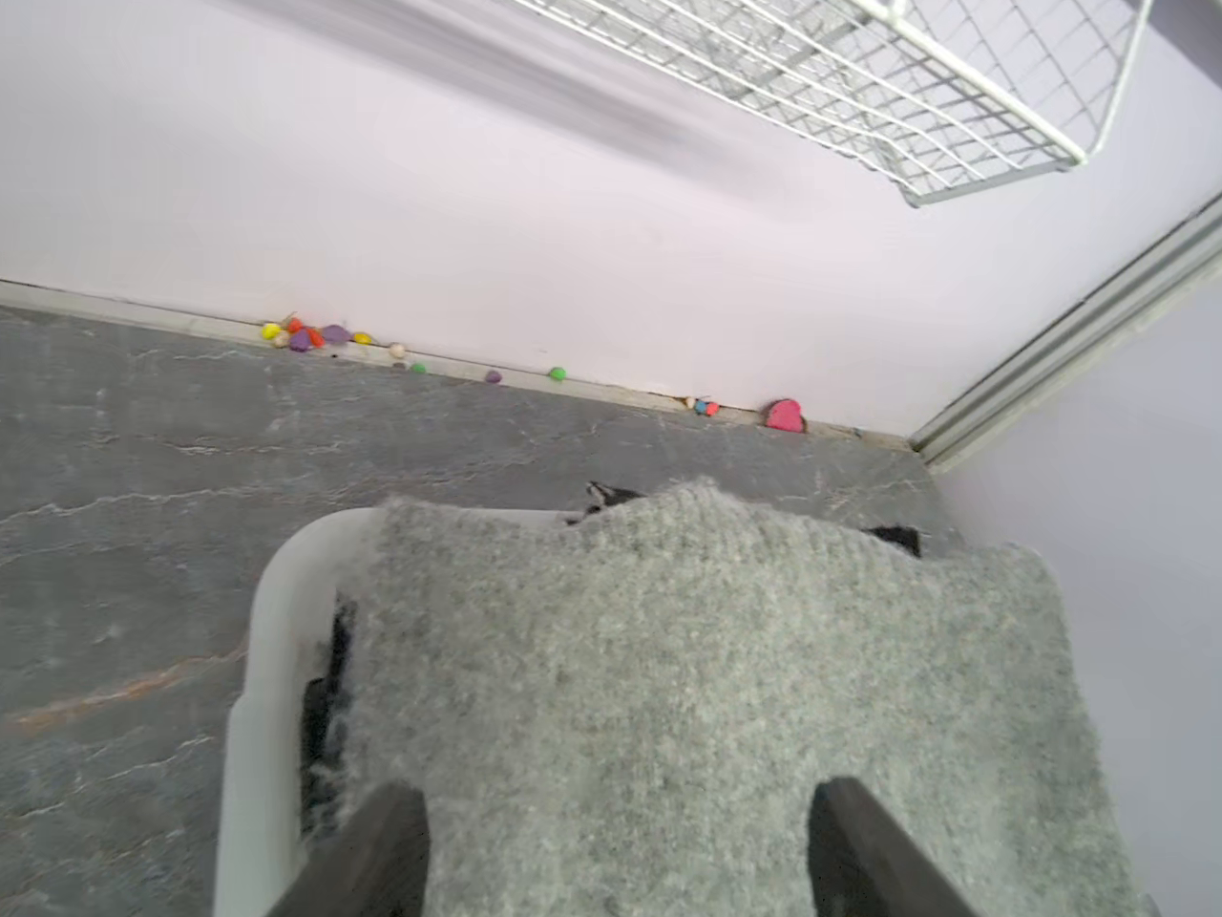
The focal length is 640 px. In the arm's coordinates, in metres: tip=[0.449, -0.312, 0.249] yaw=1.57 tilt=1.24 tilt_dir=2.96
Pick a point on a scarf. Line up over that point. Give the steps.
Scarf: pixel (676, 658)
Where the gripper would land: (425, 908)
Offset right in the picture ~ 0.066 m
Offset up in the picture ~ 0.067 m
Picture right, in the arm's axes = (cos(yaw), sin(yaw)) = (cos(1.57), sin(1.57)) = (0.001, 1.000)
Picture up, in the arm's axes = (-sin(yaw), cos(yaw)) = (-1.000, 0.001)
Move = offset right * picture right + offset up * picture up = 0.066 * (0.001, 1.000) + 0.067 * (-1.000, 0.001) = (-0.067, 0.066) m
New position = tip + move = (0.449, -0.312) + (-0.067, 0.066) = (0.382, -0.246) m
Distance to move = sqrt((-0.067)**2 + 0.066**2) = 0.094 m
Lined up to begin with (within 0.02 m)? 0.094 >= 0.02, so no
